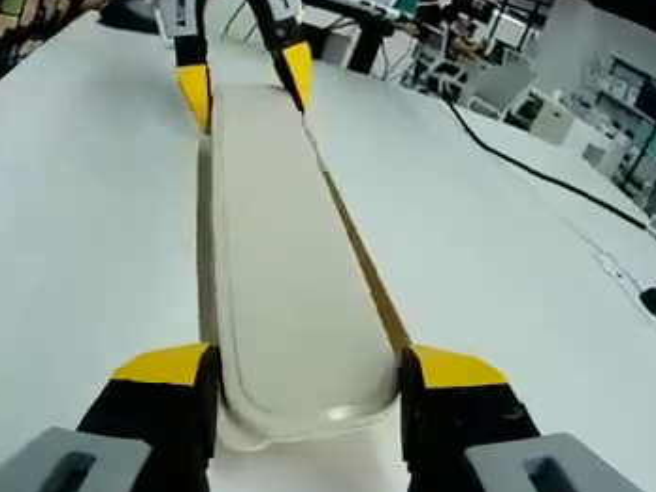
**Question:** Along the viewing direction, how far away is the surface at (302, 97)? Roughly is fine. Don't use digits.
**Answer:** twenty-six centimetres

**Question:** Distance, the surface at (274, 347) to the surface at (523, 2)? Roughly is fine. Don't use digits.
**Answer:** six hundred fifty-two centimetres

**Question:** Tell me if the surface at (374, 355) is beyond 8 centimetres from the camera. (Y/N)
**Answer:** Y

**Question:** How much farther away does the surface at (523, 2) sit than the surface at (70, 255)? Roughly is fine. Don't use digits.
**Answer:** four hundred fifty-two centimetres

